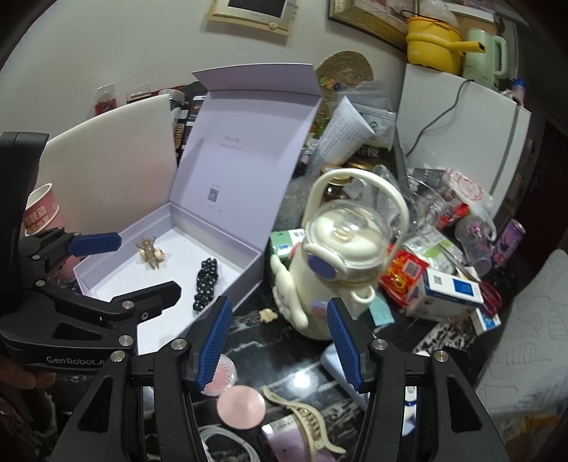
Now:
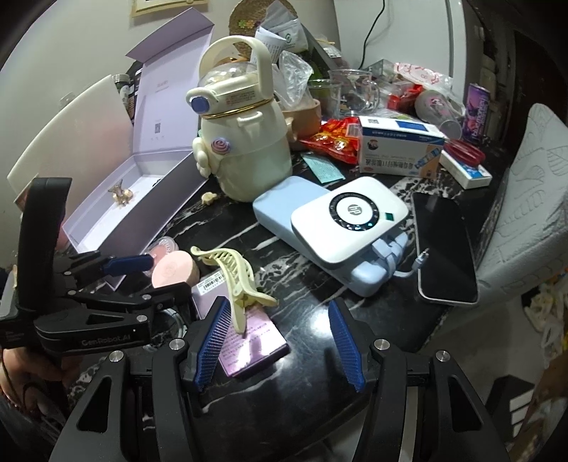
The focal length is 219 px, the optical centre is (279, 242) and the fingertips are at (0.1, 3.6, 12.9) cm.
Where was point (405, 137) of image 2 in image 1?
[456, 301]
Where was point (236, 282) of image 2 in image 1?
[317, 437]
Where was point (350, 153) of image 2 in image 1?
[403, 294]
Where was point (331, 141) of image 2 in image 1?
[391, 278]
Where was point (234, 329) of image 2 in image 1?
out of view
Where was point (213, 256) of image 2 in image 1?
[292, 408]
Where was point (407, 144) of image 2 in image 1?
[454, 305]
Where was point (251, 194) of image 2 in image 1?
[320, 338]
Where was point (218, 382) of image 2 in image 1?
out of view
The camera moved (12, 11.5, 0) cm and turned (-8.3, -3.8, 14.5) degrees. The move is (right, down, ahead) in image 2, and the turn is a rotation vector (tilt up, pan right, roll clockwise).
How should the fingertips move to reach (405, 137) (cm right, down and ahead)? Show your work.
Same point in image 1: (456, 301)
Lens distortion: too large to triangulate
Depth: about 21.8 cm
Right of the camera: about 15.8 cm
Down from the camera: about -13.1 cm
From the fingertips = (right, down, depth) - fingertips = (15.8, -13.1, 21.8) - (0.1, 3.6, 12.9) = (15.7, -16.7, 8.9) cm
Between the fingers? no
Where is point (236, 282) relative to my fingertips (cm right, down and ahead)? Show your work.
Same point in image 1: (317, 437)
Lens distortion: too large to triangulate
Depth: about 16.4 cm
Right of the camera = (x - centre x) * depth / focal length = (236 - 279) * 16.4 / 219 = -3.2 cm
Down from the camera = (y - centre y) * depth / focal length = (282 - 242) * 16.4 / 219 = 3.0 cm
From the fingertips = (right, down, depth) - fingertips = (-3.2, 3.0, 16.4) - (0.1, 3.6, 12.9) = (-3.3, -0.6, 3.5) cm
Between the fingers? no
